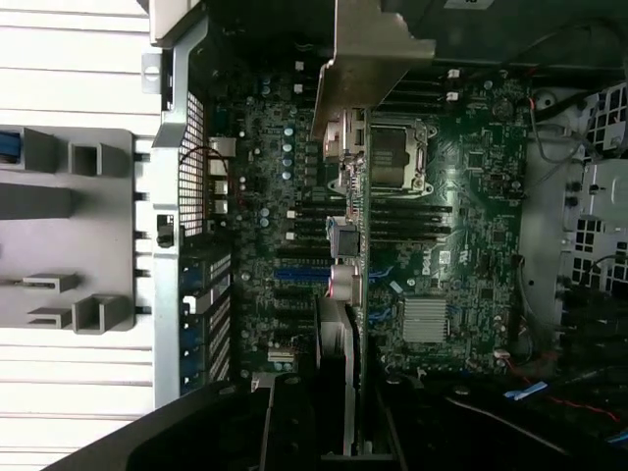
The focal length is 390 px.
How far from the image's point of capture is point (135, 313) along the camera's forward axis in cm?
40.6

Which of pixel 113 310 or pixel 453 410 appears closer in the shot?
pixel 453 410

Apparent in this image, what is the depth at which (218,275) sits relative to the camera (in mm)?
319

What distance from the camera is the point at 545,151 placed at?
15.34 inches

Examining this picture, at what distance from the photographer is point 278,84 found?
0.367 m

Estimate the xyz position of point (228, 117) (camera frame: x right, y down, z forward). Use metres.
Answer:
(-0.081, -0.118, 0.369)

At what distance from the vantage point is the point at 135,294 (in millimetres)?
404

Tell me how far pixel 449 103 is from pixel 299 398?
0.338 meters

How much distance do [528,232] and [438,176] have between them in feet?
0.380

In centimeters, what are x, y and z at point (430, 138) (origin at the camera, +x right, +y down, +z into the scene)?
(11.4, -9.9, 37.4)

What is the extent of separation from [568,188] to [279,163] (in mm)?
299

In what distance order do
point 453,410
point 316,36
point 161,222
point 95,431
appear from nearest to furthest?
point 453,410 < point 161,222 < point 316,36 < point 95,431

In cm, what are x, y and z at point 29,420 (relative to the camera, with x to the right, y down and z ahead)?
(-30.7, 19.6, 41.5)

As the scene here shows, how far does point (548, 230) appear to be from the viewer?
39.8 centimetres

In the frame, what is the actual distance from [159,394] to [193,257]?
3.63 inches

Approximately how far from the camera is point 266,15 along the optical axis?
0.287m

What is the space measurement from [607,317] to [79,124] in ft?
1.703

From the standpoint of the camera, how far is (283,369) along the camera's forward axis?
15.24 inches

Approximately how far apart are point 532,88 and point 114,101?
42.0 cm

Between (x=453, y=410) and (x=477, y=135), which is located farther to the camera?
(x=477, y=135)

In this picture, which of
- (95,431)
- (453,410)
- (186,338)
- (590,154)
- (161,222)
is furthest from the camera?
(95,431)

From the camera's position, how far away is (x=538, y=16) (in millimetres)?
273

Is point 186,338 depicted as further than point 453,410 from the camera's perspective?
Yes
